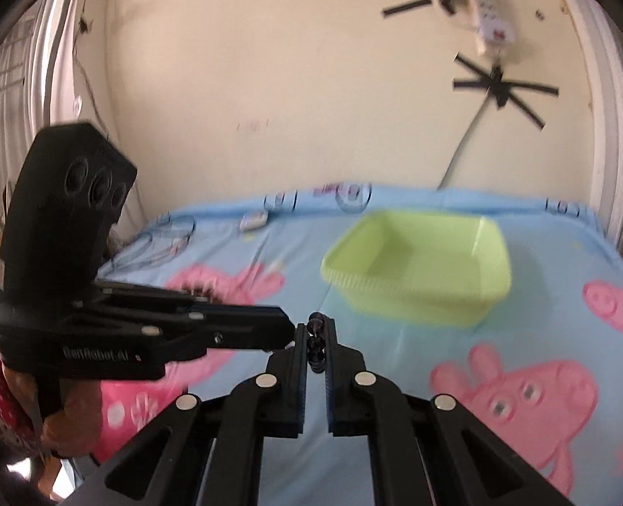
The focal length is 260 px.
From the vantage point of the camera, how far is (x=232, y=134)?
1.737ft

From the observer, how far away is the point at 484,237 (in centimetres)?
25.1

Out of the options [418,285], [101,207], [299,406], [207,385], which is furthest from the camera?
[418,285]

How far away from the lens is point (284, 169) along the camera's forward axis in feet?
1.753

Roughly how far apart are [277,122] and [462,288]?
1.501ft

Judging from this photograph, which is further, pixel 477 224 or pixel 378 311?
pixel 477 224

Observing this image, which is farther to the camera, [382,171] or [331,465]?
[382,171]

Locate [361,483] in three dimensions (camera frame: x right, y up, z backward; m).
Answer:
(0.030, -0.140, -0.108)

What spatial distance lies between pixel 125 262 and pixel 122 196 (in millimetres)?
520

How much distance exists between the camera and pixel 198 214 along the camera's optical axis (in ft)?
2.118

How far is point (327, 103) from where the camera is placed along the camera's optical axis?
1.420 ft

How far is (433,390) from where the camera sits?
0.154 m

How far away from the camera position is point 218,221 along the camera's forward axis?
1.988 feet

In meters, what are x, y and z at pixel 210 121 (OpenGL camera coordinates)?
(-0.242, 0.320, -0.529)

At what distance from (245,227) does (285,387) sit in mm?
464

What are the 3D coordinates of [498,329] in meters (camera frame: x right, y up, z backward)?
(0.170, -0.066, -0.180)

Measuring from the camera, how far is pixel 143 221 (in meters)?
0.769

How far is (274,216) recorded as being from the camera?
0.540 meters

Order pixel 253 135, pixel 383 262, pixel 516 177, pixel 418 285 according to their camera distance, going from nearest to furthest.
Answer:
pixel 418 285, pixel 383 262, pixel 516 177, pixel 253 135

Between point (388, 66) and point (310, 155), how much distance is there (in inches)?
9.49

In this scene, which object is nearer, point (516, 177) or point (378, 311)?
point (378, 311)

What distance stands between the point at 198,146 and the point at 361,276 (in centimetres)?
54.3

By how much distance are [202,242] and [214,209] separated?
0.140m
